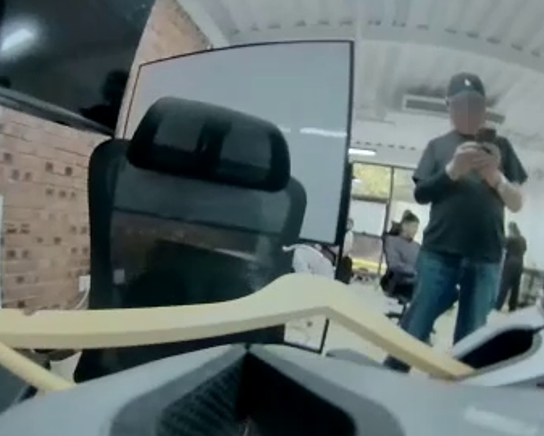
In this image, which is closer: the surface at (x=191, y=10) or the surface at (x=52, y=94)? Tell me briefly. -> The surface at (x=52, y=94), I think.
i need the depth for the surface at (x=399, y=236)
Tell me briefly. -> Maybe 7.8 feet.
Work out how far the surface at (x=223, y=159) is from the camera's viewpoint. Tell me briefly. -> About 1.6 feet from the camera.
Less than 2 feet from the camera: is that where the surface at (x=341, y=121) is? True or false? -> false
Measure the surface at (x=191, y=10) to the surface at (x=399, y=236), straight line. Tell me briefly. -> Approximately 8.9 feet.
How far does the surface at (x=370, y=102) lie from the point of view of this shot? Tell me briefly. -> That's 10.3 feet.
